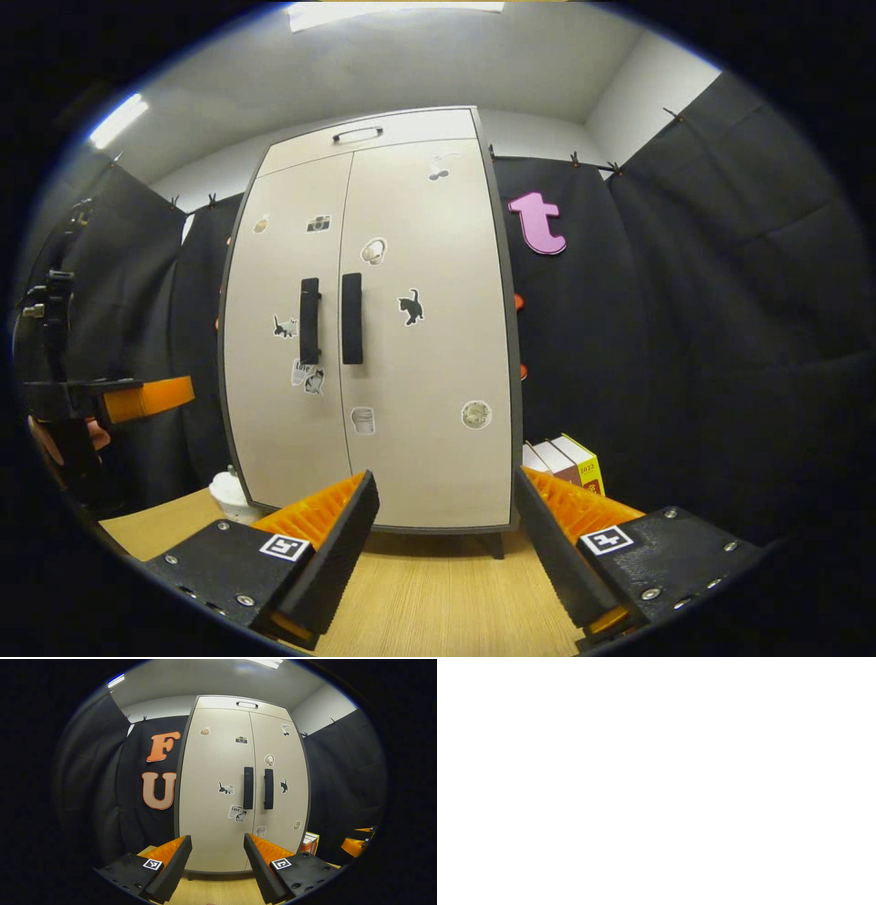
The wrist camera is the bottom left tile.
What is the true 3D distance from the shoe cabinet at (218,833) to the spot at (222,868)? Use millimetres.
roughly 224 mm
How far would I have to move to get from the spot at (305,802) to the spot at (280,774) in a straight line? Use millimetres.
roughly 188 mm
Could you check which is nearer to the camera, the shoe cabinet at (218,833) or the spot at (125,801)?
the shoe cabinet at (218,833)
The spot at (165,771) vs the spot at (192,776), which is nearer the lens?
the spot at (192,776)
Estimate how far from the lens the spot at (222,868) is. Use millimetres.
roughly 346 mm
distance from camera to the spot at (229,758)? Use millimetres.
roughly 390 mm
